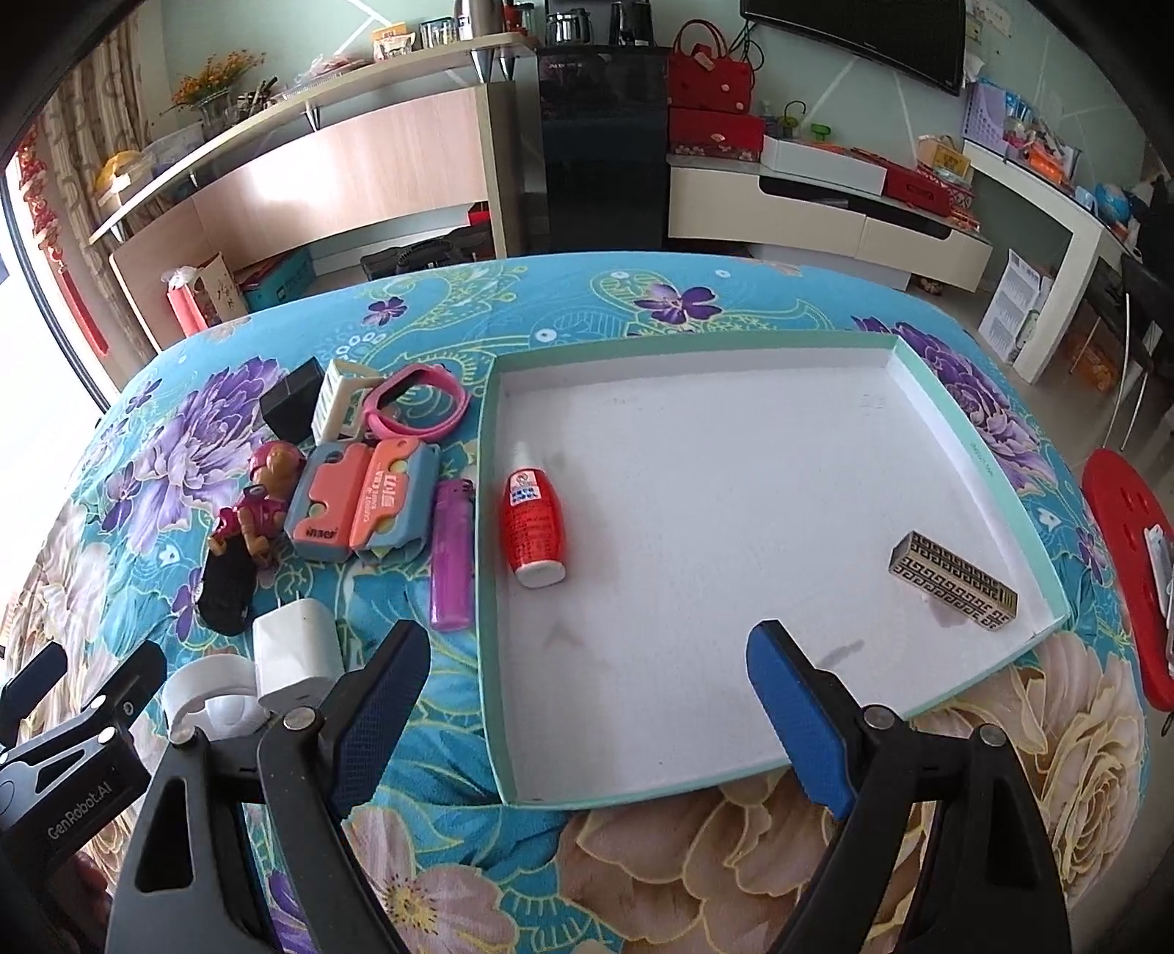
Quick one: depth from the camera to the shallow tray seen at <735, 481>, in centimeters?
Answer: 22.3 cm
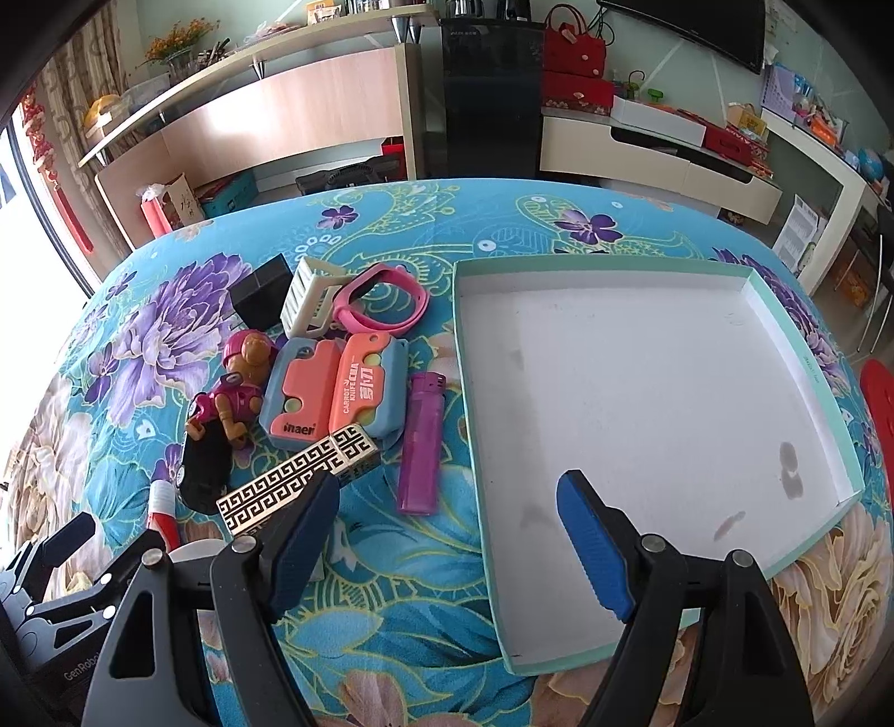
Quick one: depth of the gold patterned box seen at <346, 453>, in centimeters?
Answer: 14.9 cm
